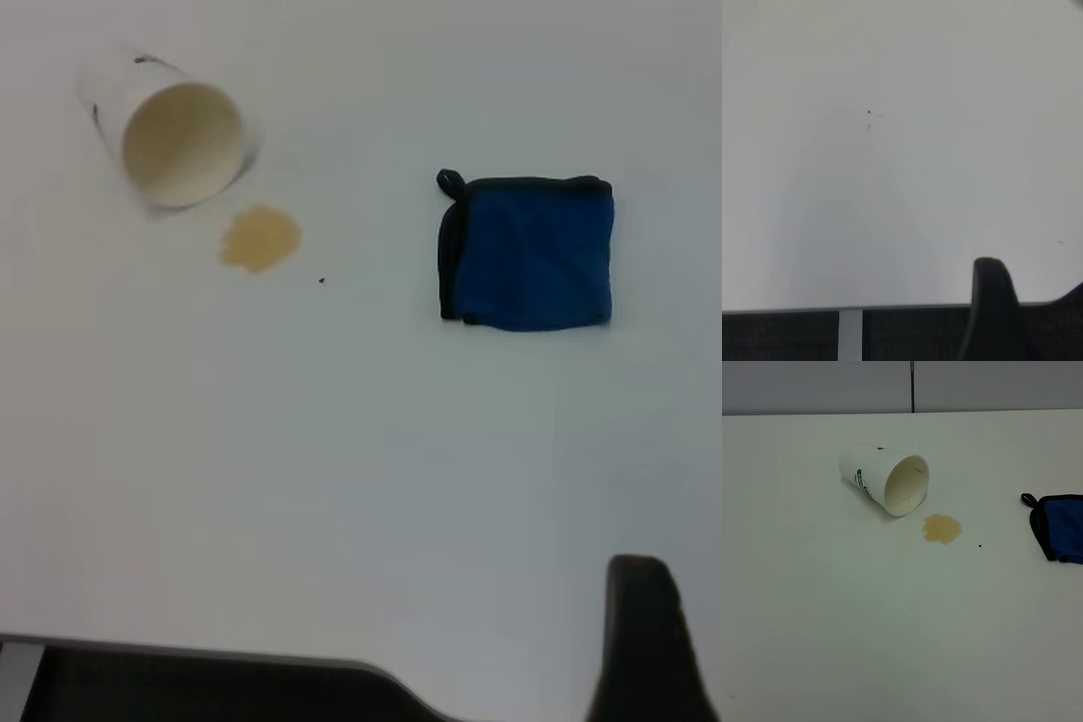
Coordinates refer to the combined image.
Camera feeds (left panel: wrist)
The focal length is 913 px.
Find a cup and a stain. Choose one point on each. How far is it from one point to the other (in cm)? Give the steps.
Cup: at (172, 136), depth ≈ 61.4 cm
Stain: at (259, 238), depth ≈ 60.9 cm
Gap in the image plane ≈ 9.0 cm
Depth gap = 61.4 - 60.9 = 0.5 cm
Distance = sqrt(gap in the image plane^2 + depth gap^2) = sqrt(9.0^2 + 0.5^2) = 9.0 cm
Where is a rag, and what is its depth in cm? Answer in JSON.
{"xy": [532, 250], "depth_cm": 57.8}
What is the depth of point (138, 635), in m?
0.476
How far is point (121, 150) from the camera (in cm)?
56.7
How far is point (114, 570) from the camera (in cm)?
49.4
